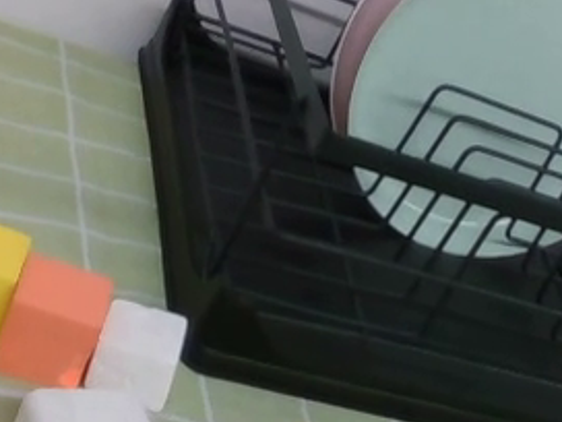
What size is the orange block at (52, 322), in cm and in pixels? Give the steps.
Physical size ≈ 4.9 cm
Opposite edges: (31, 381), (74, 266)
Size in pixels = √((74 − 31)² + (381 − 266)²) = 123 px
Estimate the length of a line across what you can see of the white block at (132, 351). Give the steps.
Physical size ≈ 3.2 cm
Opposite edges: (100, 340), (176, 366)
Size in pixels = √((176 − 100)² + (366 − 340)²) = 80 px
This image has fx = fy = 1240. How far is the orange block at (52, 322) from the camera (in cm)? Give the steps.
Depth = focal length × physical size ÷ size in pixels = 1240 × 4.9 ÷ 123 = 49.4 cm
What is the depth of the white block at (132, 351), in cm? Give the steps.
Depth = focal length × physical size ÷ size in pixels = 1240 × 3.2 ÷ 80 = 49.6 cm
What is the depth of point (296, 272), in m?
0.617
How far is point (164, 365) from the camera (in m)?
0.506
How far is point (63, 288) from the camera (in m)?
0.496
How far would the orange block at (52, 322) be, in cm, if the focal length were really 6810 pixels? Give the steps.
Depth = focal length × physical size ÷ size in pixels = 6810 × 4.9 ÷ 123 = 271.3 cm
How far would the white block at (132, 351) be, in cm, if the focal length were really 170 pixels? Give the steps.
Depth = focal length × physical size ÷ size in pixels = 170 × 3.2 ÷ 80 = 6.8 cm
